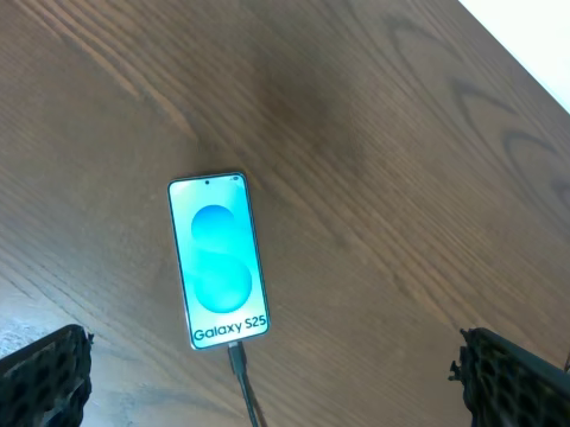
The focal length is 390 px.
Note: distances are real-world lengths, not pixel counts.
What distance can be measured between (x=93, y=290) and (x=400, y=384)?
0.31 metres

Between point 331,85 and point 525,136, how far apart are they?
0.28 m

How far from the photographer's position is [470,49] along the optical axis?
47.7 cm

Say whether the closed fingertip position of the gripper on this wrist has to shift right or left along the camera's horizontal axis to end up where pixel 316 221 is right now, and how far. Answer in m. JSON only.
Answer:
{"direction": "right", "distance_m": 0.034}

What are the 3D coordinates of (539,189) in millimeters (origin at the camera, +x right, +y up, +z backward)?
(326, 31, -498)

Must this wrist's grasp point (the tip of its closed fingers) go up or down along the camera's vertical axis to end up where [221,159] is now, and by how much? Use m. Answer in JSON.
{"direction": "up", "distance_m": 0.083}

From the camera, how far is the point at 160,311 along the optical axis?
0.32 m

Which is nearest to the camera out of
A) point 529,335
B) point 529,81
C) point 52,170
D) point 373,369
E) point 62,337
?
point 62,337

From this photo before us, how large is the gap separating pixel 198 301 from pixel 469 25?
458 millimetres

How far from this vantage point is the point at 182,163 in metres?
0.34

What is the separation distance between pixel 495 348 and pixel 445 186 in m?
0.38

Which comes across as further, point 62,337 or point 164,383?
point 164,383

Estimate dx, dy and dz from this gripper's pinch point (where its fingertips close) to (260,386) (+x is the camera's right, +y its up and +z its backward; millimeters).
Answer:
(-19, -122, -250)

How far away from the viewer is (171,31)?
1.136 feet

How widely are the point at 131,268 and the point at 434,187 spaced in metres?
0.33

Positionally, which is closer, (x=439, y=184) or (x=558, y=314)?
(x=439, y=184)

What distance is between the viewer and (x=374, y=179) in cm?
40.9

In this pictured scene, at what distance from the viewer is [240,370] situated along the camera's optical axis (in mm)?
337

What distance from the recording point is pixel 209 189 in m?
0.34

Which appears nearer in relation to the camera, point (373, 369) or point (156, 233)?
point (156, 233)

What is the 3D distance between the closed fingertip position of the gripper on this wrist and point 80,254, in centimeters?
26.2

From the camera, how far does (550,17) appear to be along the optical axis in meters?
0.44

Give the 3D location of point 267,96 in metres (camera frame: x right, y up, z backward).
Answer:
(-0.017, 0.114, -0.374)

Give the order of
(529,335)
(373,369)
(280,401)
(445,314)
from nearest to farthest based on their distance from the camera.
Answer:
(280,401)
(373,369)
(445,314)
(529,335)

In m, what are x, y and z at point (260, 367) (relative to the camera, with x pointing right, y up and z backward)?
(-0.022, -0.139, -0.347)

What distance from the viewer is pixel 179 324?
0.33 m

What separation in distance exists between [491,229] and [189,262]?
353 mm
